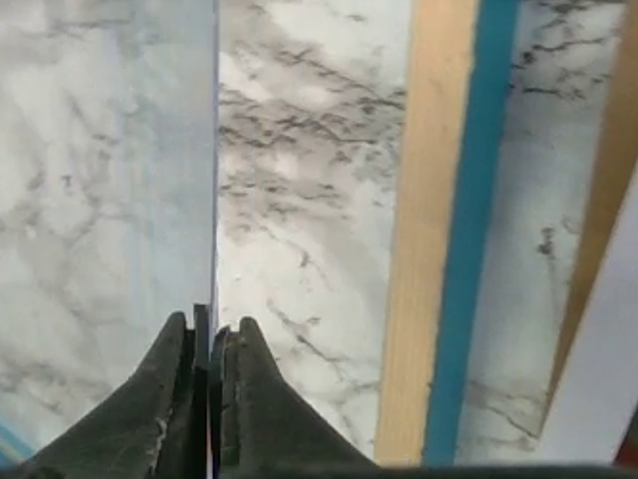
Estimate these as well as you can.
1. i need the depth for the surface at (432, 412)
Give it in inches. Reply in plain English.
Depth: 7.8 inches.
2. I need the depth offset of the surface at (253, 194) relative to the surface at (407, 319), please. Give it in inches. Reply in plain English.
The gap is 1.9 inches.
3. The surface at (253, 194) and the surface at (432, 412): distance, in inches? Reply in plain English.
Straight line: 3.3 inches.
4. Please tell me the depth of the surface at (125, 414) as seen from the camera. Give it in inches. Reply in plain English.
Estimated at 3.6 inches.
